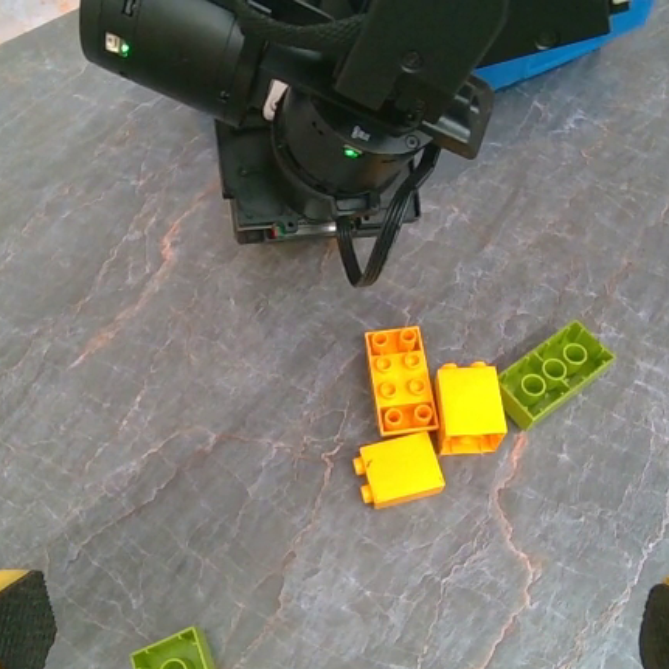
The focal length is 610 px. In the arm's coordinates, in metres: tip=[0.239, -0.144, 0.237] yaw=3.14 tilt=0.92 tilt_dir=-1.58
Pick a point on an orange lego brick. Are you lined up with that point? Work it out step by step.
Orange lego brick: at (396, 353)
Where the gripper would land if lowered vertically: (348, 657)
Error right in the picture ≈ 0.030 m
Error up in the picture ≈ 0.161 m
Picture right, in the arm's axes = (cos(yaw), sin(yaw)) = (cos(3.14), sin(3.14)) = (-1.000, 0.002)
Picture up, in the arm's axes = (-sin(yaw), cos(yaw)) = (-0.002, -1.000)
Move = error right × picture right + error up × picture up = 0.030 × (-1.000, 0.002) + 0.161 × (-0.002, -1.000) = (-0.030, -0.161) m
New position = tip + move = (0.239, -0.144) + (-0.030, -0.161) = (0.209, -0.305) m
Length of the move = √((-0.030)² + (-0.161)²) = 0.164 m
Lined up (within 0.02 m)? 0.164 ≥ 0.02, so no
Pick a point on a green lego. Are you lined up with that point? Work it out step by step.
Green lego: at (568, 360)
Where the gripper would land if lowered vertically: (348, 657)
Error right in the picture ≈ 0.125 m
Error up in the picture ≈ 0.149 m
Picture right, in the arm's axes = (cos(yaw), sin(yaw)) = (cos(3.14), sin(3.14)) = (-1.000, 0.002)
Picture up, in the arm's axes = (-sin(yaw), cos(yaw)) = (-0.002, -1.000)
Move = error right × picture right + error up × picture up = 0.125 × (-1.000, 0.002) + 0.149 × (-0.002, -1.000) = (-0.125, -0.149) m
New position = tip + move = (0.239, -0.144) + (-0.125, -0.149) = (0.114, -0.293) m
Length of the move = √((-0.125)² + (-0.149)²) = 0.194 m
Lined up (within 0.02 m)? 0.194 ≥ 0.02, so no
